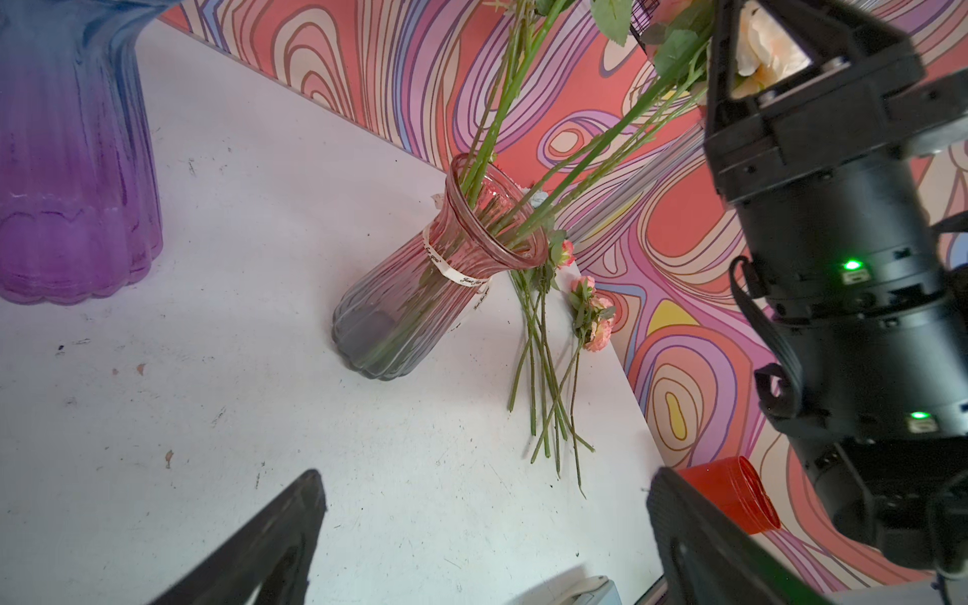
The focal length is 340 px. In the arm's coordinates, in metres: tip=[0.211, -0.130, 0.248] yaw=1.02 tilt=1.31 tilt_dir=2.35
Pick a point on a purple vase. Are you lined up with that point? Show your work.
Purple vase: pixel (102, 165)
Where the gripper would land if lowered vertically: (241, 581)
Offset right in the image ≈ -0.166 m
Offset up in the image ≈ 0.154 m
Image right, in the arm's axes = (cos(yaw), sin(yaw)) = (cos(1.02), sin(1.02)) = (0.523, 0.852)
Image up, in the arm's axes = (-sin(yaw), cos(yaw)) = (-0.852, 0.523)
Move = offset right · image right + offset up · image up = -0.166 · (0.523, 0.852) + 0.154 · (-0.852, 0.523) = (-0.218, -0.061) m
Target = tip + move = (0.211, -0.130) + (-0.218, -0.061) = (-0.007, -0.191) m
Distance to move = √((-0.218)² + (-0.061)²) = 0.226 m
Lined up (within 0.02 m)? 0.226 ≥ 0.02, so no
